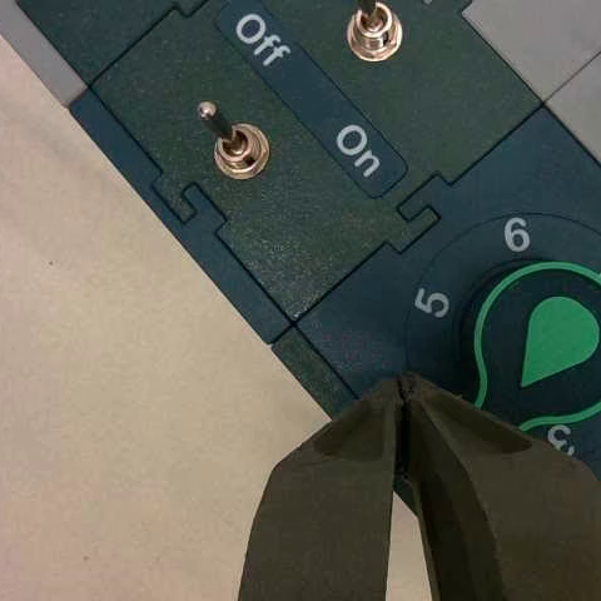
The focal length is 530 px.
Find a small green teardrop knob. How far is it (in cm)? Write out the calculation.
Position in the image: (557, 342)
Endpoints: (545, 263), (557, 423)
Span in the image = √((557 - 545)² + (423 - 263)²) = 160 px
Real span ≈ 4.1 cm
Depth = focal length · real span / span in the image = 530 · 4.1 / 160 = 13.6 cm
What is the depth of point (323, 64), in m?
0.161
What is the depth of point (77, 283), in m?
0.253
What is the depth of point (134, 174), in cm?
16.4
